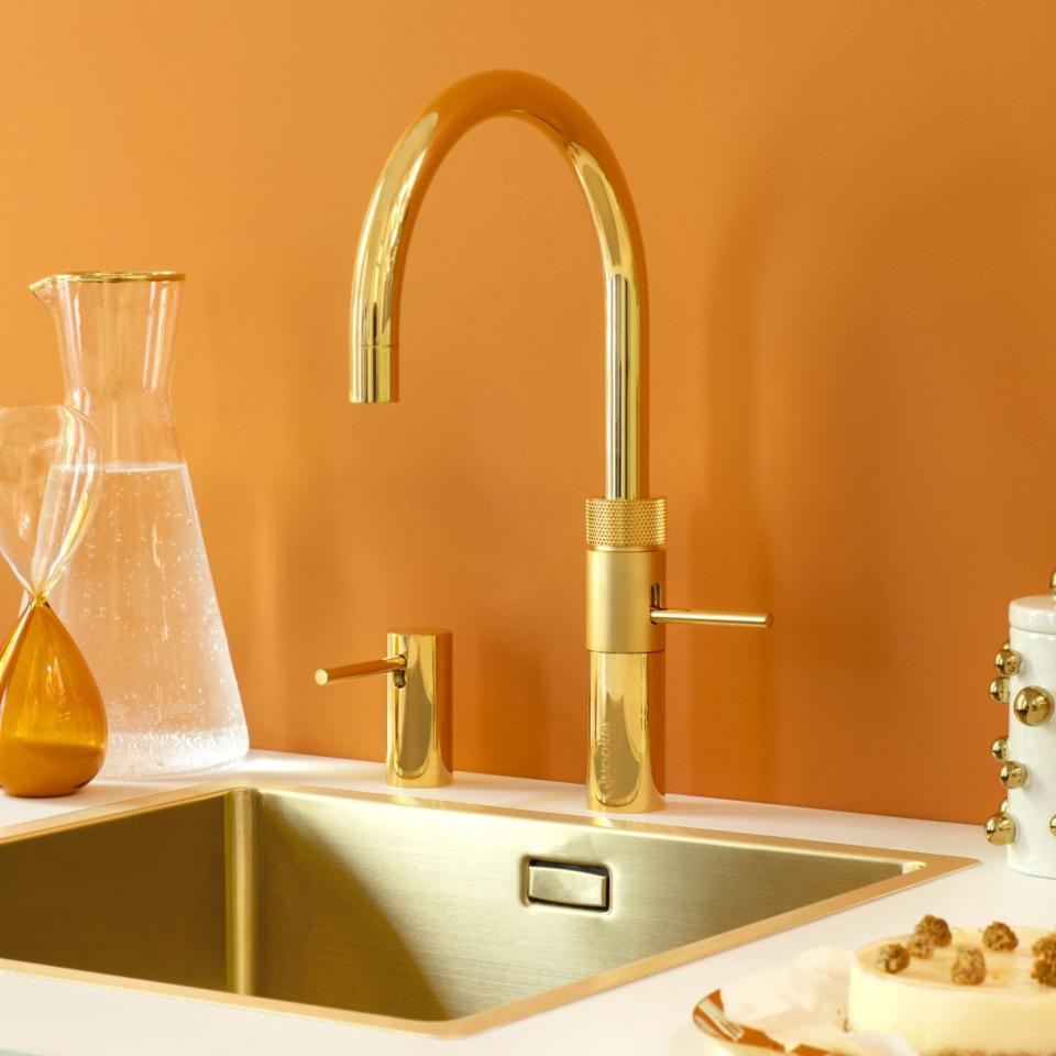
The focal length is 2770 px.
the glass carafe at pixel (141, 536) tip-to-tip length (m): 0.28
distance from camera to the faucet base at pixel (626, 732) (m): 1.43
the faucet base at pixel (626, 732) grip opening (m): 0.04
